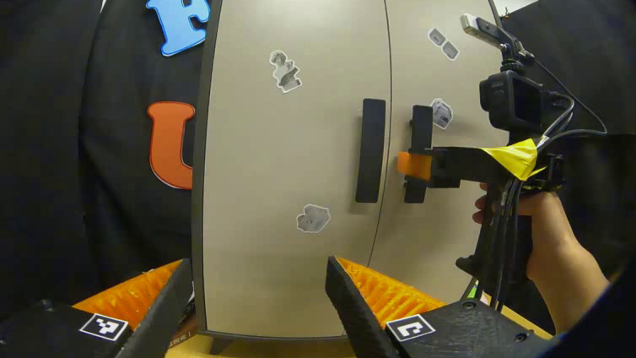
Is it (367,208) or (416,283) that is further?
(416,283)

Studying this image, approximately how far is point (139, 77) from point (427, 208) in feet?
2.799

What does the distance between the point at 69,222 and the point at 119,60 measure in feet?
1.988

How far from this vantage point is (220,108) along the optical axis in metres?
0.316

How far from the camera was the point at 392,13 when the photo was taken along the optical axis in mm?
326

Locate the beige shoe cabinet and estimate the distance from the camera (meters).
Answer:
(287, 176), 0.352 meters

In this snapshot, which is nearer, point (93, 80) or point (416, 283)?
point (416, 283)

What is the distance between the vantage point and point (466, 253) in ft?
1.417

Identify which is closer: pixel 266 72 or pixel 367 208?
pixel 266 72

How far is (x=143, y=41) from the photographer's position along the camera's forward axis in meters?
0.617

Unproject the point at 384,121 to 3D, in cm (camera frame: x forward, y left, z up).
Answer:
(32.2, -8.4, 7.8)

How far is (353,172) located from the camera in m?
0.366

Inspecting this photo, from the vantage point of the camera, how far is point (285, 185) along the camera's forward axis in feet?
1.163

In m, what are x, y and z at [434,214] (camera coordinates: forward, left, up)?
(0.400, -0.187, -0.067)

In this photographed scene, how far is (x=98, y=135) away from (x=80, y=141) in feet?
0.226

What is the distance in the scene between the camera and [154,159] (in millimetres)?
702

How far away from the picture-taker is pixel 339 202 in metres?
0.372

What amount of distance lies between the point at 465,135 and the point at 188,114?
703mm
